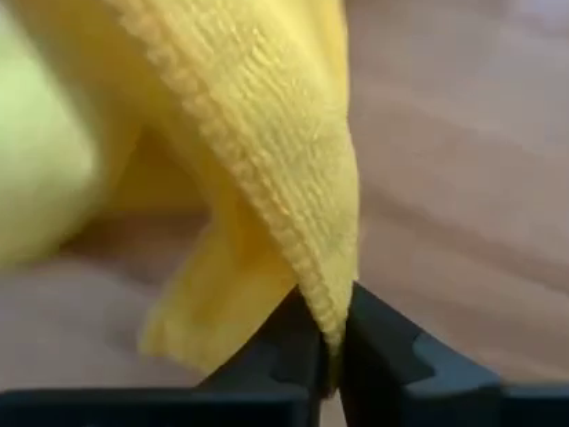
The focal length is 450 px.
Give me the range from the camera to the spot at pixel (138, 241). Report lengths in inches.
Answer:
5.7 inches
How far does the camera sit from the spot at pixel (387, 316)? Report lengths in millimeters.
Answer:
81 millimeters
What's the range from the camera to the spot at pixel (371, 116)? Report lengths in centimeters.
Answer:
15.4 centimeters
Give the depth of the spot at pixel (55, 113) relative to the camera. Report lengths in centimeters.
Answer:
13.6 centimeters
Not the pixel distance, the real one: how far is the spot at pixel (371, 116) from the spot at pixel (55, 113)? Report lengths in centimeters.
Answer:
10.1 centimeters
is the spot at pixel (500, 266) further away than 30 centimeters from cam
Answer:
no
